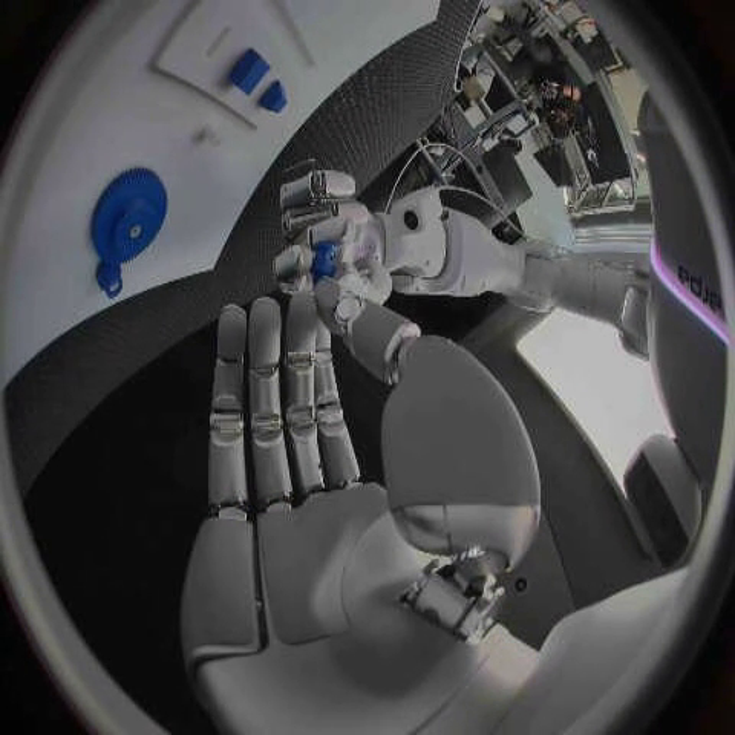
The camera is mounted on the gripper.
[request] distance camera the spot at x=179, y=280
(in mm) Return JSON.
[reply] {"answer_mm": 188}
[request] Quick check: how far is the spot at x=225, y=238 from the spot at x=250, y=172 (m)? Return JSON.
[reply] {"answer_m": 0.085}
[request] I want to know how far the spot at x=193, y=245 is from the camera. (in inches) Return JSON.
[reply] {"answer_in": 6.7}
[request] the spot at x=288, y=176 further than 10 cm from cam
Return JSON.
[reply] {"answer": true}
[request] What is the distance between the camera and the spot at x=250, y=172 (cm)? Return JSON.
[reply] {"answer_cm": 16.3}
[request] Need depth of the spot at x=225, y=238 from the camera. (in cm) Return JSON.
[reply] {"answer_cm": 21.6}
